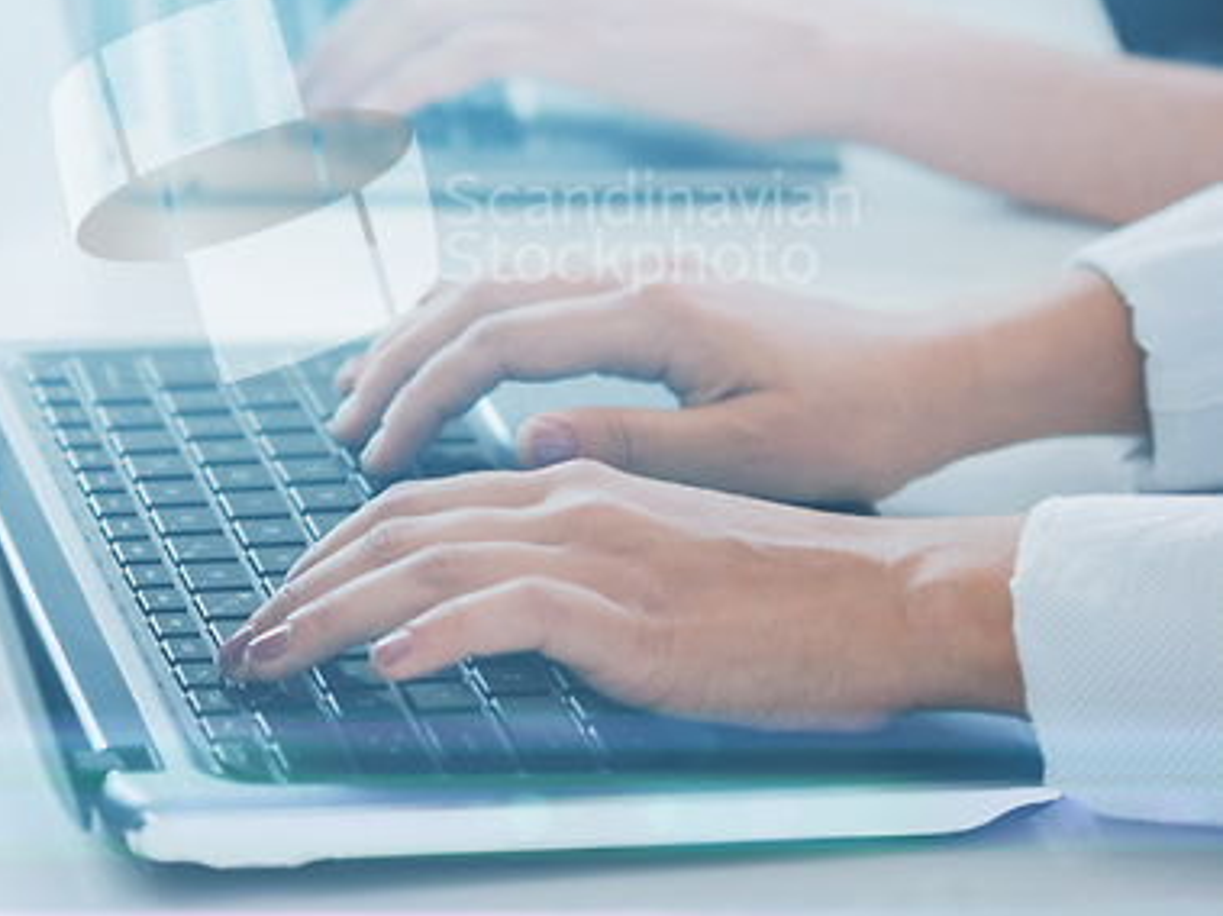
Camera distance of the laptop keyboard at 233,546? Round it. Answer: Approx. 0.73m.
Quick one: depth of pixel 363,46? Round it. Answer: Approx. 0.97m.
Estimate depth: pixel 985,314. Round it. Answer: Approx. 0.83m.
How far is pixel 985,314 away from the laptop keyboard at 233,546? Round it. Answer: Approx. 0.24m.
